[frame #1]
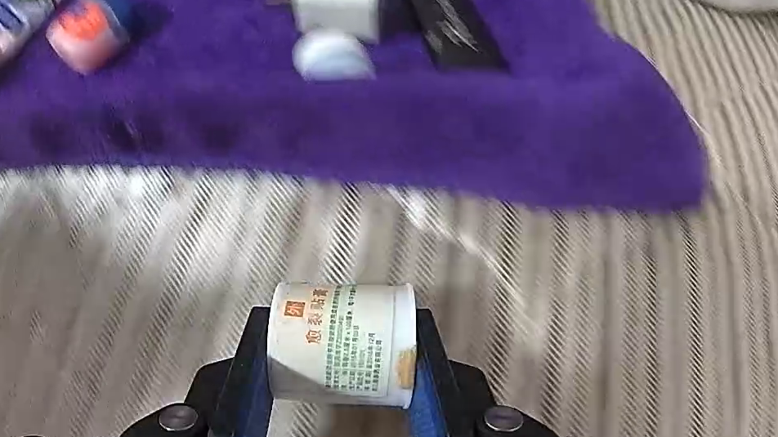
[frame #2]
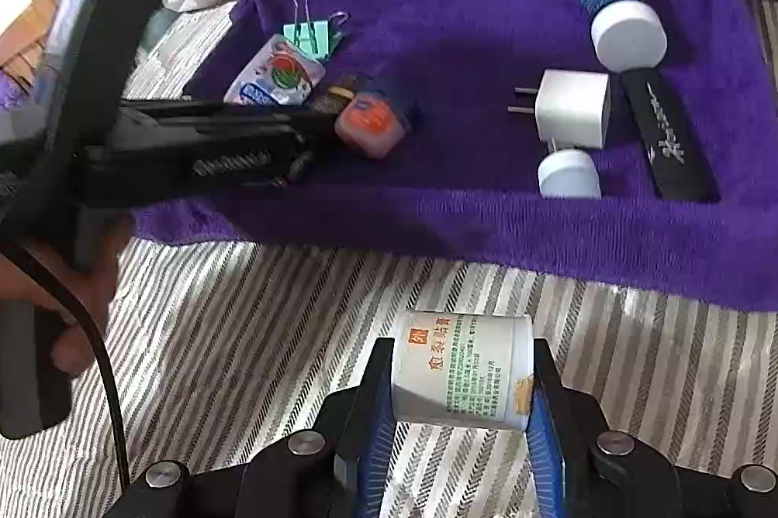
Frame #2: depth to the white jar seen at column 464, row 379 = 10 centimeters
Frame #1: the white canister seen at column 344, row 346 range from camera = 10 centimeters
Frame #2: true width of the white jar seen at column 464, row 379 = 3 centimeters
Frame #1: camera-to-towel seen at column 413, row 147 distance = 14 centimeters
